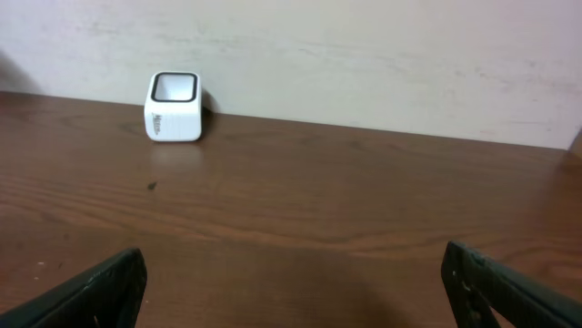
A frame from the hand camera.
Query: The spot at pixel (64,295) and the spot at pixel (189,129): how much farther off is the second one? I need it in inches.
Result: The spot at pixel (189,129) sits 16.3 inches further back.
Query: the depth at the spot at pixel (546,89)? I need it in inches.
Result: Somewhere near 21.3 inches.
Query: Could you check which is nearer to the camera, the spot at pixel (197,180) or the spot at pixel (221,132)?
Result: The spot at pixel (197,180) is nearer the lens.
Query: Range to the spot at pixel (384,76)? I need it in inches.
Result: That's 21.5 inches.
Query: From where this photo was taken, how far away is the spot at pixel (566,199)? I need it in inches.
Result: It's 18.0 inches away.
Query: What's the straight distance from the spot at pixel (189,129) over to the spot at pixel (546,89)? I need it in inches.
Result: Around 25.4 inches, point to point.
